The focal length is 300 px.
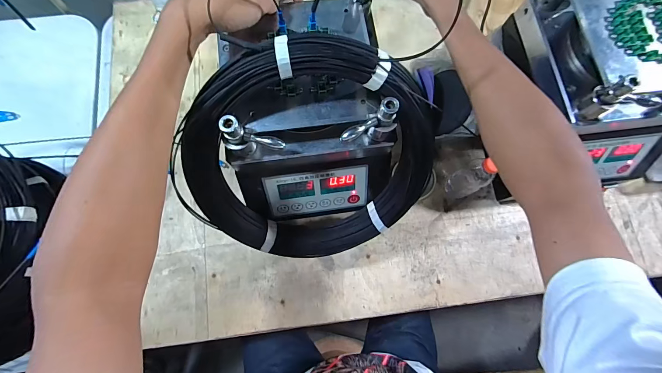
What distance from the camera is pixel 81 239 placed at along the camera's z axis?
0.730ft

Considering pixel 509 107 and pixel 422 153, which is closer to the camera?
pixel 509 107

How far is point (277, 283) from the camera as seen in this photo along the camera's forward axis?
22.40 inches

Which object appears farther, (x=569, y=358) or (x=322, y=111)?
(x=322, y=111)

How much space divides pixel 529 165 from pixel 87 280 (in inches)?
15.27

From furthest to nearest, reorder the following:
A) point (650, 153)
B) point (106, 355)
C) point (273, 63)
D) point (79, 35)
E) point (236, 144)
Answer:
point (79, 35), point (650, 153), point (236, 144), point (273, 63), point (106, 355)

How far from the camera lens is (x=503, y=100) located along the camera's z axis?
0.31 m

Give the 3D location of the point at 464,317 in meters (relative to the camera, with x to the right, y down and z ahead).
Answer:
(0.518, 0.508, 1.179)

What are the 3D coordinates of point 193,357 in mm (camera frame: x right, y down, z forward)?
(-503, 622, 1111)

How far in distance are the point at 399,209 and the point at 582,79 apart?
1.018 ft

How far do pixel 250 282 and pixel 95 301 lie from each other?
1.174ft

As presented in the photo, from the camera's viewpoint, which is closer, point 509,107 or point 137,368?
point 137,368

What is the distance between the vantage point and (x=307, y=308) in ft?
1.84

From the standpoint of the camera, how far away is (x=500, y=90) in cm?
31.4

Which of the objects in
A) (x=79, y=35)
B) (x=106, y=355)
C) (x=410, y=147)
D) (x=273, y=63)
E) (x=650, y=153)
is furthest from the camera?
(x=79, y=35)

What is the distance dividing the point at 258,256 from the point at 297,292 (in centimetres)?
10.0

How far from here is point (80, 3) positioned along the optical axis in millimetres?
1754

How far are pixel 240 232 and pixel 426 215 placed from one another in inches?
14.29

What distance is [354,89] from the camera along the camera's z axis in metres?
0.37

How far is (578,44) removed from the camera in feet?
1.40

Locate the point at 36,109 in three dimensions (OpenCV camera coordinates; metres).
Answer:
(-0.647, -0.169, 0.667)

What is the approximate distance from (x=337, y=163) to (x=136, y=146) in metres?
0.27

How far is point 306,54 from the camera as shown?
0.982ft
